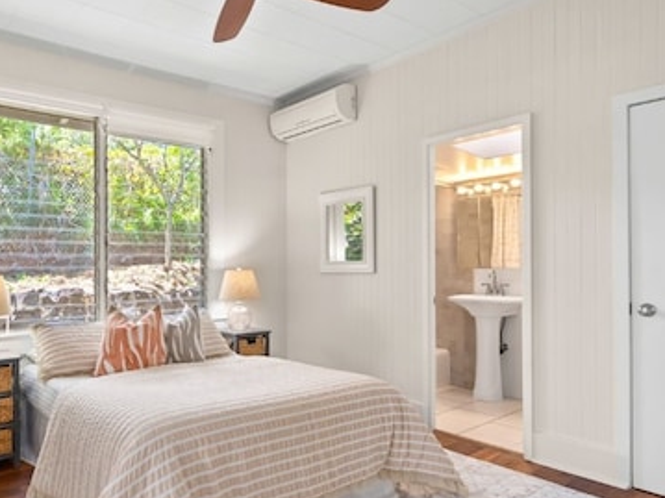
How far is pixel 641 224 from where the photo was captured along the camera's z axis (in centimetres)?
319

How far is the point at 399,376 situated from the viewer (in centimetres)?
420

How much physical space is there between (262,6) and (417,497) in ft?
9.73

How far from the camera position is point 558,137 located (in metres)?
3.51

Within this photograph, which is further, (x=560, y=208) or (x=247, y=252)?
(x=247, y=252)

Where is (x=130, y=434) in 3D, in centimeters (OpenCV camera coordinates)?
(-79, 73, 189)

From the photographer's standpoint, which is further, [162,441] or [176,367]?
[176,367]

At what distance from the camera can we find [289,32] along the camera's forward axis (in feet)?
12.0

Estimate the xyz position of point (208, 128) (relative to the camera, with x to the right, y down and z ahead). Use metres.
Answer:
(-1.10, -1.04, 4.47)

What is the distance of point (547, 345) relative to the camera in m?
3.51

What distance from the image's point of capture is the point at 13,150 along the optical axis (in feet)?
10.9

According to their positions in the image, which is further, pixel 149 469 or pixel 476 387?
pixel 476 387

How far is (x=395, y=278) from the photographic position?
4.25 meters

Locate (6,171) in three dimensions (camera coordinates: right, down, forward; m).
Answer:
(-2.25, -0.54, 3.27)

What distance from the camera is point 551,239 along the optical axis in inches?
139

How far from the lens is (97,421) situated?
6.86ft

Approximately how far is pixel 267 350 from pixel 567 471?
2.21m

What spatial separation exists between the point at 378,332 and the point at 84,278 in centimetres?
236

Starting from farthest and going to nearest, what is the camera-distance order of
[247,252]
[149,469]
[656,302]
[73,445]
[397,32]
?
[247,252], [397,32], [656,302], [73,445], [149,469]

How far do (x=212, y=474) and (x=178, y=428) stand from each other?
0.22 m

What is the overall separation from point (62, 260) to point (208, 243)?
4.24 feet

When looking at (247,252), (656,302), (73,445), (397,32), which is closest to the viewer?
(73,445)

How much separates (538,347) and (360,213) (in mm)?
1688
